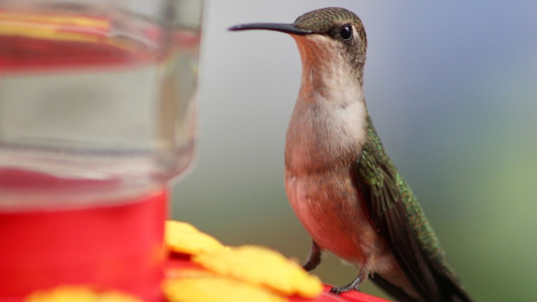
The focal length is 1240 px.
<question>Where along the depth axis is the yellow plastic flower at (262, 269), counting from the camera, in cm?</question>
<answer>24.5 cm.</answer>
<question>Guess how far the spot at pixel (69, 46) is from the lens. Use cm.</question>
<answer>24.9 cm.</answer>
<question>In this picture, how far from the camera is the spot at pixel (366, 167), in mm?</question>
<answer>353 mm.</answer>
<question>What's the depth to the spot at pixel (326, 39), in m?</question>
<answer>0.347 m.</answer>
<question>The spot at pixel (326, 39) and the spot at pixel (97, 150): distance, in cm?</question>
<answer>12.0 cm.</answer>
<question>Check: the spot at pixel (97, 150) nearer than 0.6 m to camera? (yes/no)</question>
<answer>Yes.</answer>
